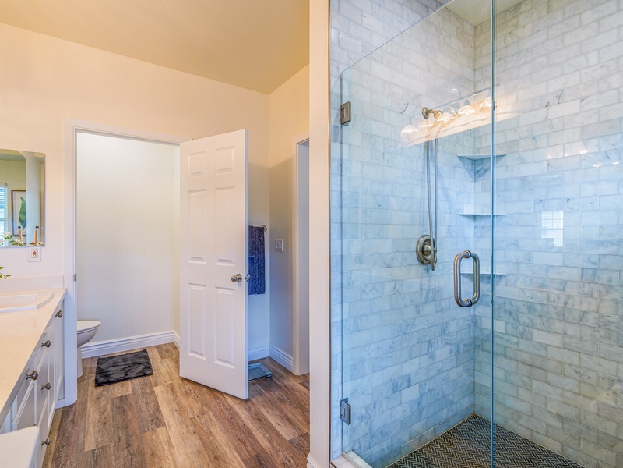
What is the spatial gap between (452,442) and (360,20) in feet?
7.49

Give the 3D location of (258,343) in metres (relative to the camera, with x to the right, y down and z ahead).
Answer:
(-0.54, 1.11, 3.17)

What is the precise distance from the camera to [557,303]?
1.73 metres

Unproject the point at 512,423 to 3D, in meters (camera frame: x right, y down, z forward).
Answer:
(1.08, 1.02, 1.66)

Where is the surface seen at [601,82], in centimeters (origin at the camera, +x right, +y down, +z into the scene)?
(147, -77, 155)

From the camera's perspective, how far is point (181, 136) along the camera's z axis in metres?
2.83

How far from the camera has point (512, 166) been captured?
1.75 metres

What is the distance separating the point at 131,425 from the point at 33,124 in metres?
2.20

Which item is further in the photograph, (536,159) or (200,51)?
(200,51)

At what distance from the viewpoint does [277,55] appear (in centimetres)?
258

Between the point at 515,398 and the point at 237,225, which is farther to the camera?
the point at 237,225

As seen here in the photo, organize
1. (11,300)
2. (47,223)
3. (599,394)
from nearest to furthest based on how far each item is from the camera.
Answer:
(599,394) → (11,300) → (47,223)

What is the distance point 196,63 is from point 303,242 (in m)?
1.80

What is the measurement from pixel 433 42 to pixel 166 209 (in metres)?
3.10

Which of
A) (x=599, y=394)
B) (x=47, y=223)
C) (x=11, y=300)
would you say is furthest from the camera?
(x=47, y=223)

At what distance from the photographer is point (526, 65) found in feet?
5.93

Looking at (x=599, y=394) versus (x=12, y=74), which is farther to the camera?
(x=12, y=74)

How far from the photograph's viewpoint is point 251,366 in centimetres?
296

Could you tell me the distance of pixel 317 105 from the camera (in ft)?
5.54

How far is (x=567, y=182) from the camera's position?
5.43 feet

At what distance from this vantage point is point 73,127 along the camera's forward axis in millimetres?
2386

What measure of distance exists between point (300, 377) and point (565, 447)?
1846 mm

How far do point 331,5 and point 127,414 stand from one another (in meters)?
2.83
